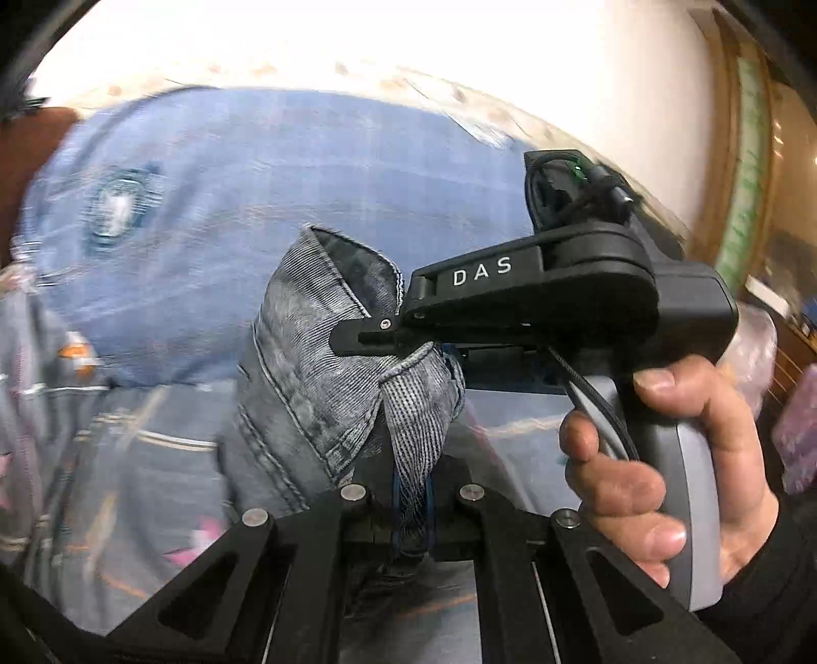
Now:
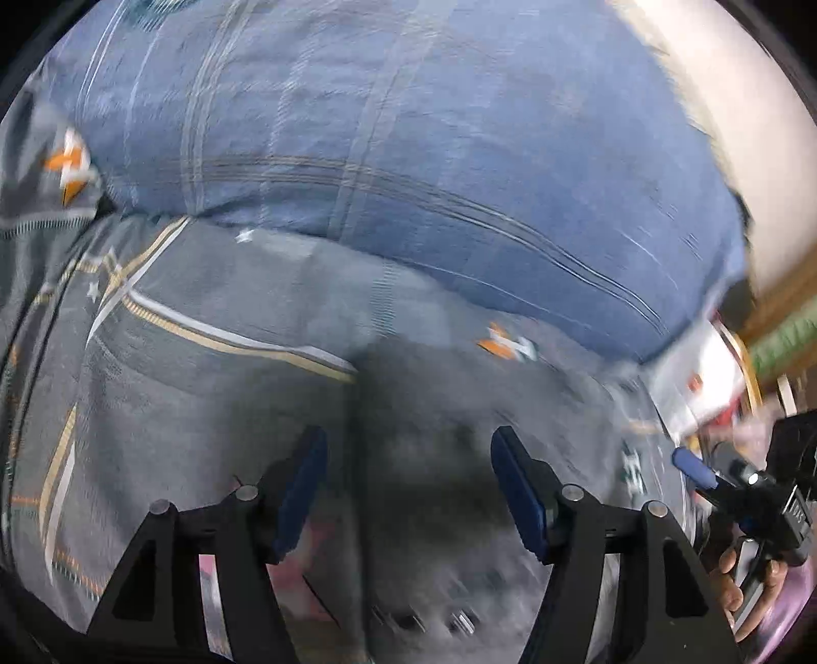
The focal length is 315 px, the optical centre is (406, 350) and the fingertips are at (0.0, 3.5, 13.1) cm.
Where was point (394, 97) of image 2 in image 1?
[254, 271]
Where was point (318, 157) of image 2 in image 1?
[227, 326]
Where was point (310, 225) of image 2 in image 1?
[233, 371]
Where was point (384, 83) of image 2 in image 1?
[246, 265]
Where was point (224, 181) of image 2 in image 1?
[180, 355]
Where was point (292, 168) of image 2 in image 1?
[216, 338]
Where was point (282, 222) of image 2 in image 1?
[219, 374]
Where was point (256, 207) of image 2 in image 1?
[203, 368]
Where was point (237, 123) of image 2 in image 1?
[178, 316]
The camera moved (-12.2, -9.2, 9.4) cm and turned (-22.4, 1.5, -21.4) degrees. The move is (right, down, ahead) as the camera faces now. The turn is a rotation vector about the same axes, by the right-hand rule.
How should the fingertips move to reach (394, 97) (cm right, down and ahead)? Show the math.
In image 1: (254, 271)
Lens distortion: too large to triangulate
Depth ~ 19.1 cm
Right of the camera ~ -0.9 cm
Down from the camera ~ -20.2 cm
From the fingertips = (right, down, depth) - fingertips = (-0.9, -20.2, 19.1) - (0.0, 3.5, 13.1) = (-0.9, -23.7, 6.0) cm
Between the fingers? no
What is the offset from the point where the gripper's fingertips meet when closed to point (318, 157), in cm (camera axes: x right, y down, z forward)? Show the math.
In image 1: (227, 326)
Lens distortion: too large to triangulate
Depth ~ 21.2 cm
Right of the camera ~ -7.1 cm
Down from the camera ~ -15.5 cm
From the fingertips = (right, down, depth) - fingertips = (-7.1, -15.5, 21.2) - (0.0, 3.5, 13.1) = (-7.1, -19.0, 8.1) cm
Between the fingers? no
